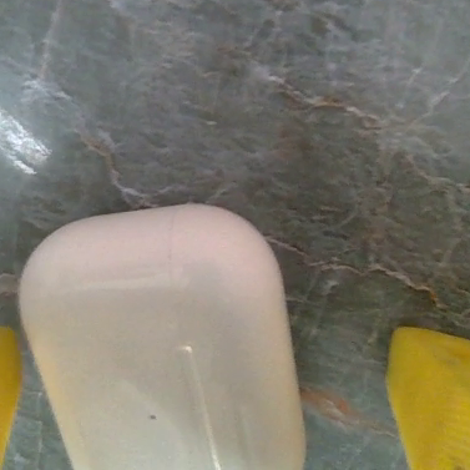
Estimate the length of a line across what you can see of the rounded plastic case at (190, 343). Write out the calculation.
Physical size ≈ 4.2 cm
Edge pixels: (37, 365), (289, 330)
Size in the image = sqrt((289 - 37)^2 + (365 - 330)^2) = 254 px
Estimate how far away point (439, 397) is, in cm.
7.4
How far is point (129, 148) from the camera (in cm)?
8.6
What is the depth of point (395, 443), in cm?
9.9
